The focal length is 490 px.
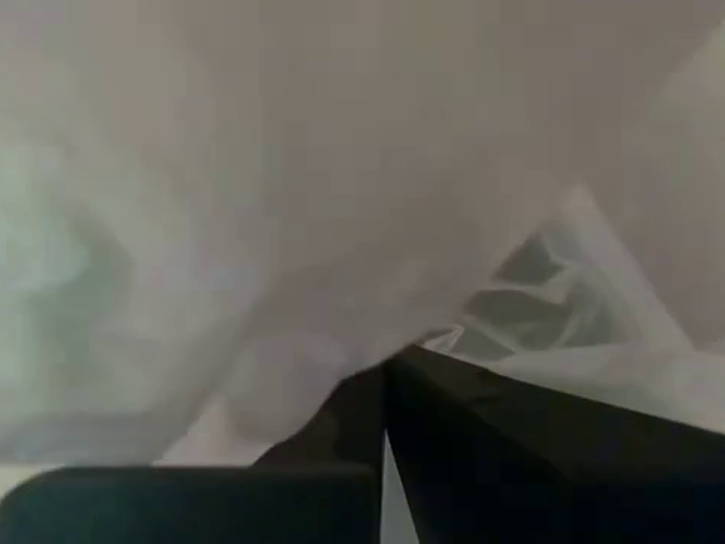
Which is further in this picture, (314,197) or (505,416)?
(314,197)

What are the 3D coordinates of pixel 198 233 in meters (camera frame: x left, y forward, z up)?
(0.043, 0.126, 0.010)

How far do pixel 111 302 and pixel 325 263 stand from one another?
0.059 metres

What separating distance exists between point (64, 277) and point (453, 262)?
0.104 metres

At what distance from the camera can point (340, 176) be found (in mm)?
127

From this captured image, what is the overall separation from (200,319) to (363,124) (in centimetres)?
6.7

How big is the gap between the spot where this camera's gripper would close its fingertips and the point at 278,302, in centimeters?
3.6

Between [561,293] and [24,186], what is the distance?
0.142m

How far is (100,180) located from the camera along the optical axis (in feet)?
0.402

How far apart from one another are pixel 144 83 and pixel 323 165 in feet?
0.162

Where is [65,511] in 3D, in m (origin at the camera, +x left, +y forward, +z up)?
(0.022, 0.034, -0.017)

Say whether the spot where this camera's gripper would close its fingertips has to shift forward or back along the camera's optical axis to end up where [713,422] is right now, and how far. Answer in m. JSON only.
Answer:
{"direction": "forward", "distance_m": 0.024}

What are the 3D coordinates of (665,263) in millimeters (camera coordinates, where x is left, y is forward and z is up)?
(-78, 131, 2)

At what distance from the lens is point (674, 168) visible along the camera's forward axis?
12.7cm

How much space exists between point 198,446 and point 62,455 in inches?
1.60

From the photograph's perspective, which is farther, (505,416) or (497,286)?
(497,286)

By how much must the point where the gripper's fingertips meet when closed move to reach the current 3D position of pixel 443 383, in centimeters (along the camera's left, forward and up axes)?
(-0.9, -3.2, 0.2)

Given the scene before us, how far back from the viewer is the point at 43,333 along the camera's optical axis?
0.419 ft

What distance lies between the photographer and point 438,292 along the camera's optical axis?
13.1 cm

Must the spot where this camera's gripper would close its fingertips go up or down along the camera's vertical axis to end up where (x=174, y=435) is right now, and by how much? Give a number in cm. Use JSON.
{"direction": "down", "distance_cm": 2.7}

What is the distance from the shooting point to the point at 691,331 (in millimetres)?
132

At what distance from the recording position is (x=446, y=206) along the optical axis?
0.131m

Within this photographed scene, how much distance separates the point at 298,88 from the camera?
12.0 cm

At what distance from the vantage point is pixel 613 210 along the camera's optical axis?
130 millimetres

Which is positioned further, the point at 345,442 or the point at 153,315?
the point at 153,315
